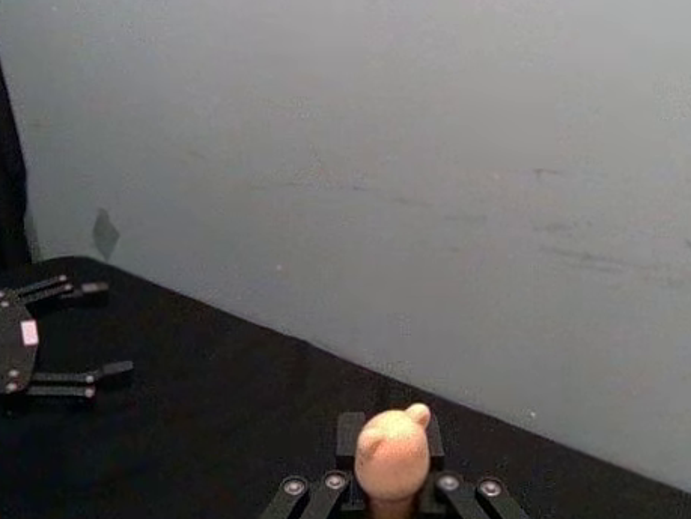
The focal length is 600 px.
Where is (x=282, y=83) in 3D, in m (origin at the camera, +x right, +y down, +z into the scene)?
(-0.060, -0.167, 0.558)

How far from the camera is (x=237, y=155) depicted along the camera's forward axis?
2.053 feet

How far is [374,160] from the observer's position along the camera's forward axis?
1.708 feet

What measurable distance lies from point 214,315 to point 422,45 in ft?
1.289

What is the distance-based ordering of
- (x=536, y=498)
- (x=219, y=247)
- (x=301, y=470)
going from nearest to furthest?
(x=536, y=498) < (x=301, y=470) < (x=219, y=247)

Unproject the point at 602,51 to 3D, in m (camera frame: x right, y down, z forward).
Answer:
(0.170, -0.137, 0.381)

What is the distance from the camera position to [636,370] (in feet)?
1.420

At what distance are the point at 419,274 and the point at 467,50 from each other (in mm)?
195

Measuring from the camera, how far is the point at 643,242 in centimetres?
40.3

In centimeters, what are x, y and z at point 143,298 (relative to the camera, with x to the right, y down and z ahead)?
(-25.0, 4.8, 74.1)

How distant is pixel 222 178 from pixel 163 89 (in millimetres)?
126

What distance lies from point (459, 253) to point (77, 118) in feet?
1.886

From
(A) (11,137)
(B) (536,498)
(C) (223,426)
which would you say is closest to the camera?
(B) (536,498)

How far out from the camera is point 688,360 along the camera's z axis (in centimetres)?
40.7

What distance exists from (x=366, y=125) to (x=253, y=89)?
139 mm

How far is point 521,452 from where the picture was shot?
466 mm

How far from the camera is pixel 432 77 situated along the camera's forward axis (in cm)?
46.2

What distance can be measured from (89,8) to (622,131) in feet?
2.050

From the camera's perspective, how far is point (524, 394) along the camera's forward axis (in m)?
0.497

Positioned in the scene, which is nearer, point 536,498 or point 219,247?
point 536,498

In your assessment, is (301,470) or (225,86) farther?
(225,86)

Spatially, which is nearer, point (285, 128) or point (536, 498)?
point (536, 498)

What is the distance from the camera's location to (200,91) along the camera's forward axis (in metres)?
0.630
